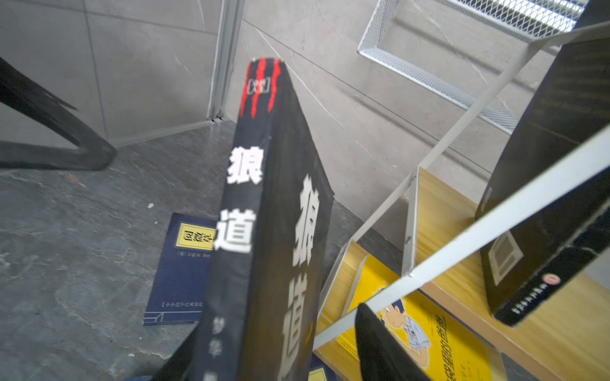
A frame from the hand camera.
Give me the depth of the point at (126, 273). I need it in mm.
269 mm.
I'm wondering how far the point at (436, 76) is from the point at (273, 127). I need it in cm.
43.8 cm.
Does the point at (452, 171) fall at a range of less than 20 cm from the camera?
Nope.
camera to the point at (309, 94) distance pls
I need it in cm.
50.3 cm.
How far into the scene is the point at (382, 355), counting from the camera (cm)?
6.8 cm.
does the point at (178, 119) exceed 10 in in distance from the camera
Yep.
